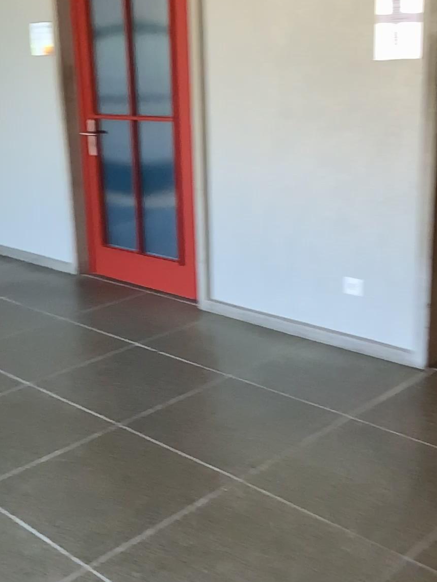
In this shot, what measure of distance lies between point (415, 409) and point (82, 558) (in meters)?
1.62

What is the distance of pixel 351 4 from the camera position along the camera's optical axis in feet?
12.3

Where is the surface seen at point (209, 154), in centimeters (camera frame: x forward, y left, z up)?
(457, 5, 77)

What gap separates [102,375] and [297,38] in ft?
6.23

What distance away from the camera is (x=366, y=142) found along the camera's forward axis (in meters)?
3.86

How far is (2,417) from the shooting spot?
3490 mm

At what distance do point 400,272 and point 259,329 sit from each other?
92 cm

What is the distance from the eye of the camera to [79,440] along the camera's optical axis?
10.7ft

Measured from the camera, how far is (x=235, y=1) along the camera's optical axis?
420 cm

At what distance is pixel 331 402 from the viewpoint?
357 cm

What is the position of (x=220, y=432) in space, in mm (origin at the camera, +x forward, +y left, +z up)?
(3306, -8, -573)

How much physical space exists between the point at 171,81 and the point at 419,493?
9.45 ft

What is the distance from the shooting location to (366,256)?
4.01 m

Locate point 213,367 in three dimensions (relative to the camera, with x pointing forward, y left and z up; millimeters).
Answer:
(3986, 27, -374)

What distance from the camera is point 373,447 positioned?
10.3ft

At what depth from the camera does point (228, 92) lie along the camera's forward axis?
173 inches
